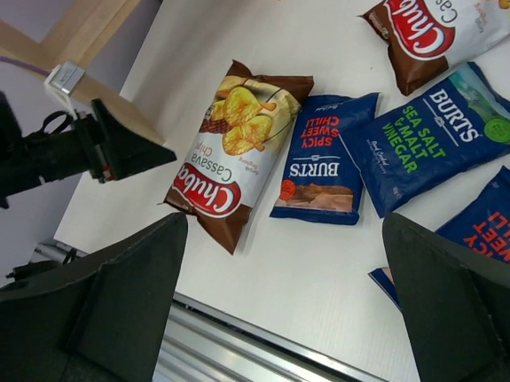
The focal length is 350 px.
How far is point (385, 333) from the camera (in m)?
0.39
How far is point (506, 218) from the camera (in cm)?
35.2
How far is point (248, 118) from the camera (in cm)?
50.9
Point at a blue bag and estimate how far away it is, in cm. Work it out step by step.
Position in the image: (459, 125)
Endpoints: (360, 172), (507, 101)
Size in the image = √((507 − 360)² + (172 − 101)²) = 163 px
True size ≈ 19.1 cm
Distance from the camera = focal length × true size ÷ size in the image = 350 × 19.1 ÷ 163 = 41.0 cm
